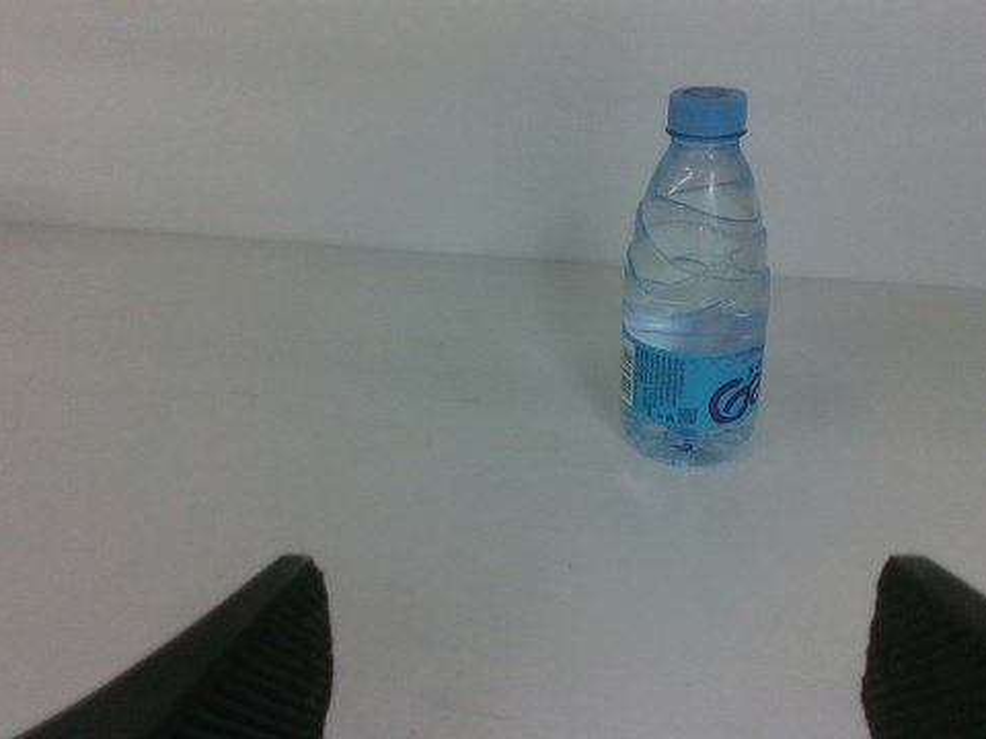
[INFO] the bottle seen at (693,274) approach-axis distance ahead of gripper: 27.2 cm.
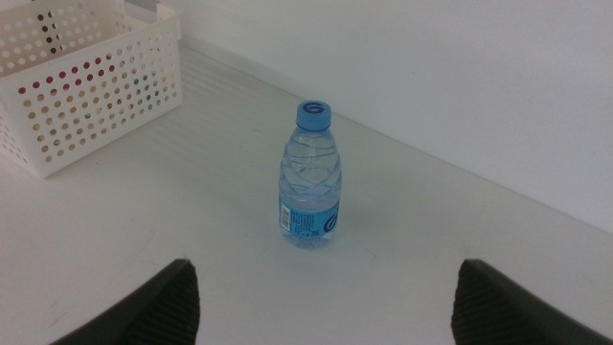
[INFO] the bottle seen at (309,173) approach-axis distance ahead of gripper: 28.5 cm.
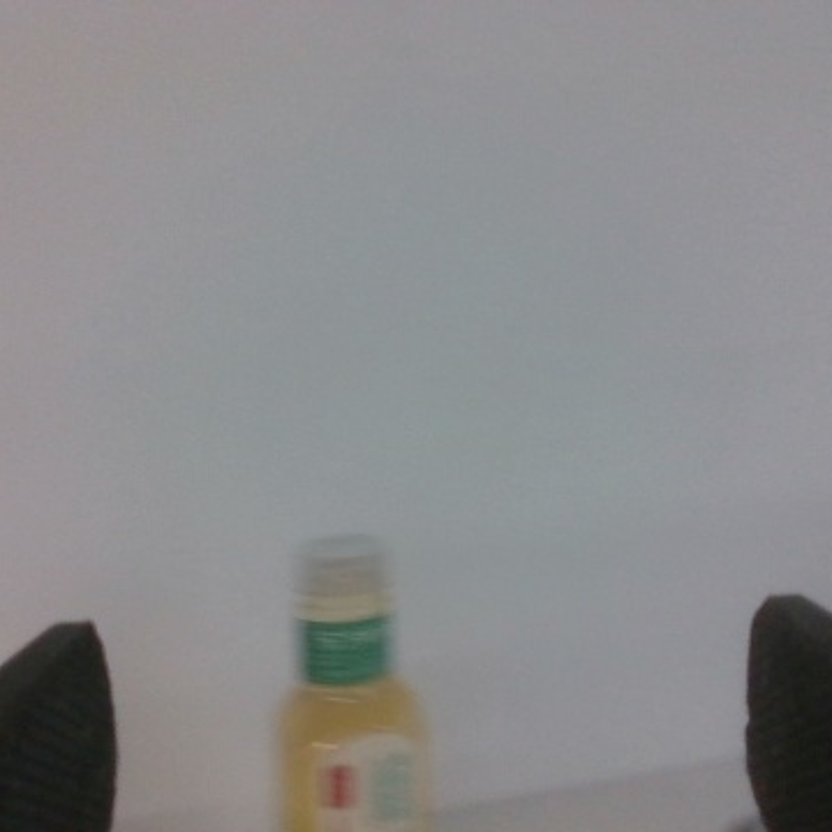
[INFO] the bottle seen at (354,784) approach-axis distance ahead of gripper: 25.9 cm.
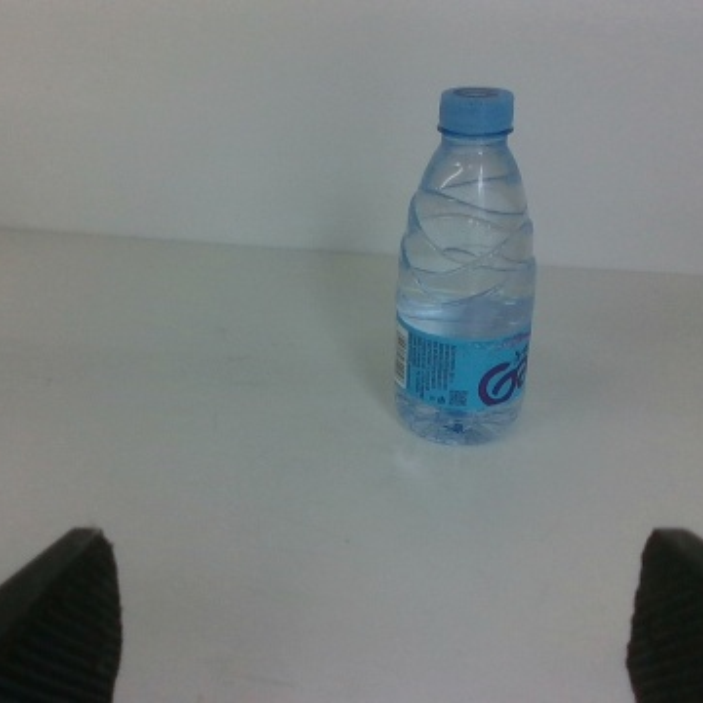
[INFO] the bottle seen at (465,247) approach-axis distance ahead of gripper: 27.2 cm.
